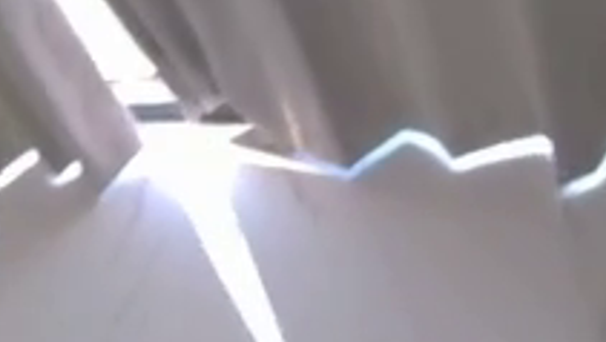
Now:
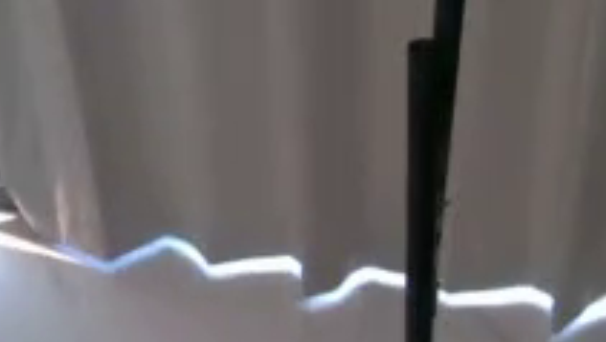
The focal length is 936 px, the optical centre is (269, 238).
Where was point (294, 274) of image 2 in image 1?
[547, 156]
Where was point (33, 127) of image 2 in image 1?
[246, 45]
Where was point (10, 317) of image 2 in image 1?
[260, 234]
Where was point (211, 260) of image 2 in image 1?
[454, 152]
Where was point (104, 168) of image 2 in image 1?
[324, 77]
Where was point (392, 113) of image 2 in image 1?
out of view
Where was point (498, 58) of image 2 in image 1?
out of view
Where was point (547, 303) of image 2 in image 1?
out of view
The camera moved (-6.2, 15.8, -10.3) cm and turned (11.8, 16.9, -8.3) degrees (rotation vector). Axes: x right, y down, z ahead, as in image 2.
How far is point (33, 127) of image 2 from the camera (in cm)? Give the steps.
In image 1: (246, 45)
Lens distortion: small
Corrected for the turn = (246, 45) rotated by (-11.8, -16.9, 8.3) degrees = (-22, 215)
Disparity in y = 215 − 127 = 88 px
Pixels from centre = 215 − 238 = -23 px
Depth = (focal length × move down − pixels from centre × move ahead) / disparity = (936 × 15.8 − (-23) × (-10.3)) / 88 = (14788.8 − 236.9) / 88 = 14551.9 / 88 = 165.4 cm
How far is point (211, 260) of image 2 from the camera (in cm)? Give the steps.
In image 1: (454, 152)
Lens distortion: small
Corrected for the turn = (454, 152) rotated by (-11.8, -16.9, 8.3) degrees = (172, 353)
Disparity in y = 353 − 260 = 93 px
Pixels from centre = 353 − 238 = 115 px
Depth = (focal length × move down − pixels from centre × move ahead) / disparity = (936 × 15.8 − 115 × (-10.3)) / 93 = (14788.8 − (-1184.5)) / 93 = 15973.3 / 93 = 171.8 cm
